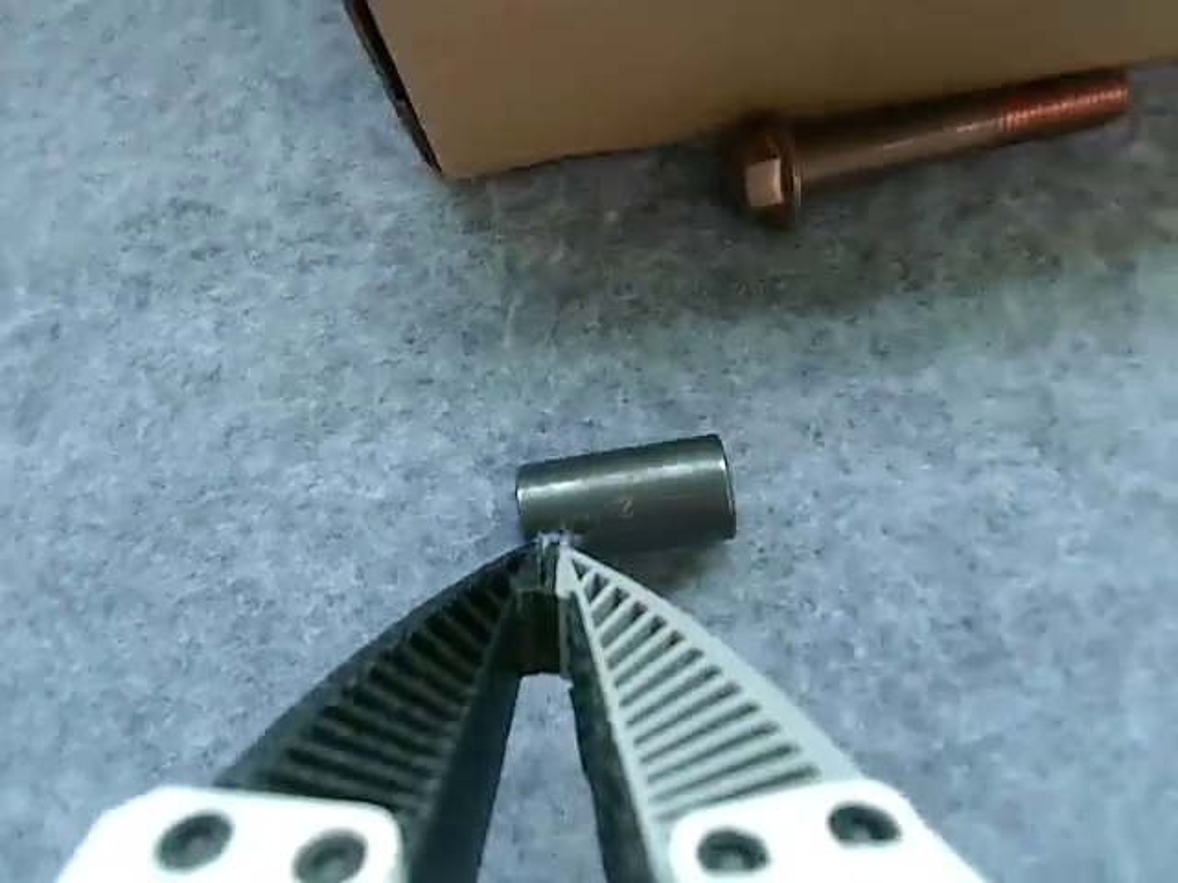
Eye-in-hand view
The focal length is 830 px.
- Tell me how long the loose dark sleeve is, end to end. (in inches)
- 1.3 inches
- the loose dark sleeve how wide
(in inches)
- 0.6 inches
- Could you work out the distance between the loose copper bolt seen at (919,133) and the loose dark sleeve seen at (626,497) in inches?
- 3.3 inches
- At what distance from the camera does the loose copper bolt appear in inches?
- 5.9 inches
